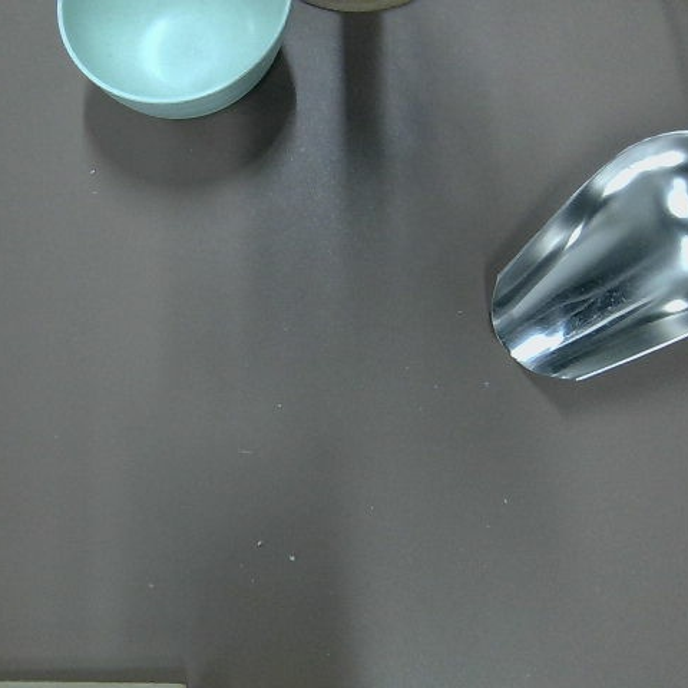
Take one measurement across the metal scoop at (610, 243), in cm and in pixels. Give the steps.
True size: about 9.3 cm
Endpoints: (585, 183), (656, 349)
Apparent size = sqrt((656 - 585)^2 + (349 - 183)^2) = 181 px
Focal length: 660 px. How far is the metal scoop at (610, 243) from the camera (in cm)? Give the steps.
Distance from the camera = focal length * true size / apparent size = 660 * 9.3 / 181 = 33.9 cm
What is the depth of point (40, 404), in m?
0.392
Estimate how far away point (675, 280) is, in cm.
34.0
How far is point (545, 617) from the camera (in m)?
0.339
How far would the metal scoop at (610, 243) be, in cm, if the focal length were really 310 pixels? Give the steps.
Distance from the camera = focal length * true size / apparent size = 310 * 9.3 / 181 = 15.9 cm
